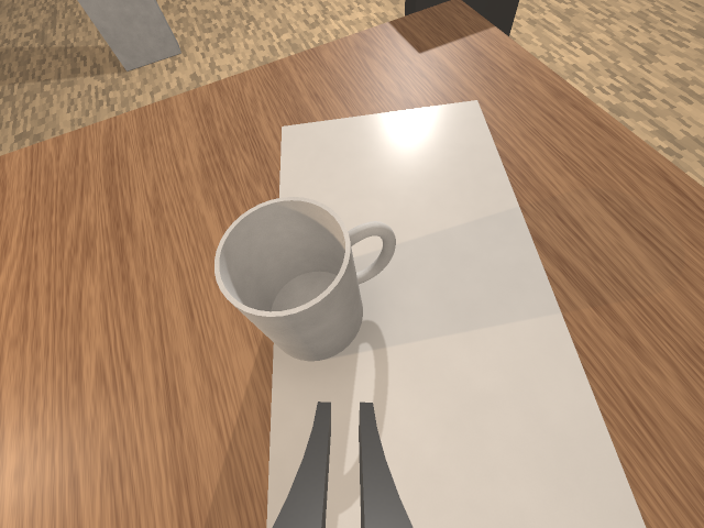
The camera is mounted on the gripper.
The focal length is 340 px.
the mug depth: 30.3 cm.
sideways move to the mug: Left 4.7 cm.
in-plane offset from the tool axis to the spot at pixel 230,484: Left 8.4 cm / down 14.8 cm.
